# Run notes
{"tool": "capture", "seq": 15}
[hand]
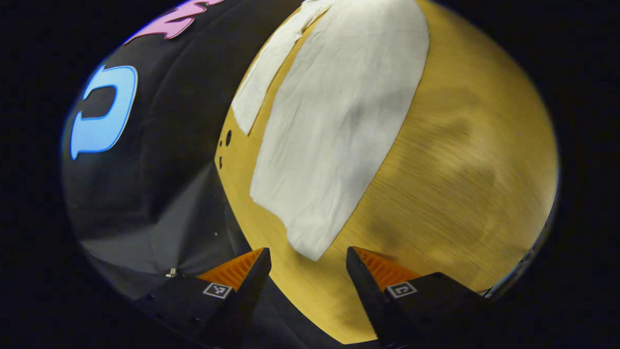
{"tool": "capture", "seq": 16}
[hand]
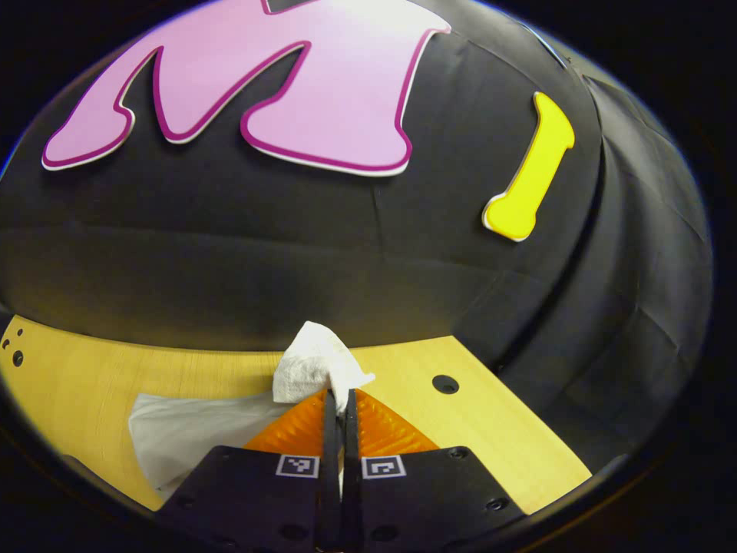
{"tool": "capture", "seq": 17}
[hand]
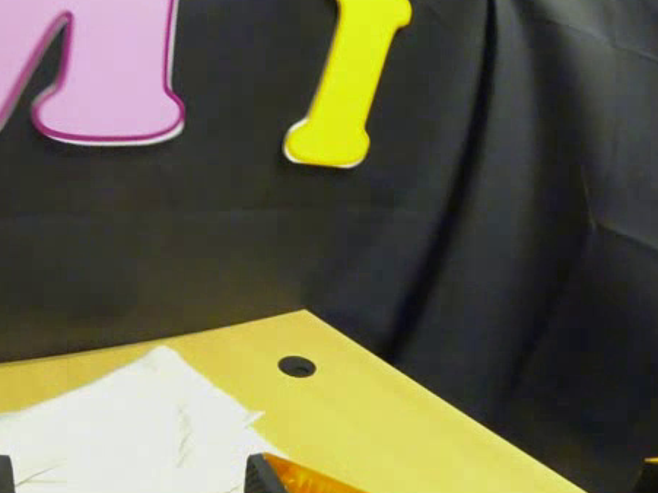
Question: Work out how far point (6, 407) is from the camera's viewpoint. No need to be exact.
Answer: 37 centimeters

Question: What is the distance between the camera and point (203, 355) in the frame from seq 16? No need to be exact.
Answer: 28 centimeters

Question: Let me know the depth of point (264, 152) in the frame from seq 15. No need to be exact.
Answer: 26 centimeters

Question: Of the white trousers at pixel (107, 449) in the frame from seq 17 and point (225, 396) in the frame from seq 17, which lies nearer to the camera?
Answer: The white trousers at pixel (107, 449) in the frame from seq 17

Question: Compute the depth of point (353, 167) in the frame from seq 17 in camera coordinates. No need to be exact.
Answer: 62 centimeters

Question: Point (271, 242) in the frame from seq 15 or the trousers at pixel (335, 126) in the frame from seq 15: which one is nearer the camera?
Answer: The trousers at pixel (335, 126) in the frame from seq 15

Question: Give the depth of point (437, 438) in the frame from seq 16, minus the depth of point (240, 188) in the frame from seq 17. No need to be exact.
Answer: -22 centimeters

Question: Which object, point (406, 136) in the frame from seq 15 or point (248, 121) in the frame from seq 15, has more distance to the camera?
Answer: Point (248, 121) in the frame from seq 15

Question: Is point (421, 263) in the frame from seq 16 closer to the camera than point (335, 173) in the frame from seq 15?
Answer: No

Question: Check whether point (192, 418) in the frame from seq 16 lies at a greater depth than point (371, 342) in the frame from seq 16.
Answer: No

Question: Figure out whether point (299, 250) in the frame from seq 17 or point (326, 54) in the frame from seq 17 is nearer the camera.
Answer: Point (326, 54) in the frame from seq 17

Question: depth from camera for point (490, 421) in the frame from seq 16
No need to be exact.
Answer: 31 centimeters

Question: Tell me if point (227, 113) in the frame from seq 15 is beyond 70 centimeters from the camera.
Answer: No

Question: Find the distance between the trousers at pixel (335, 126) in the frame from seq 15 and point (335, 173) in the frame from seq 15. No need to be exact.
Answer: 6 centimeters

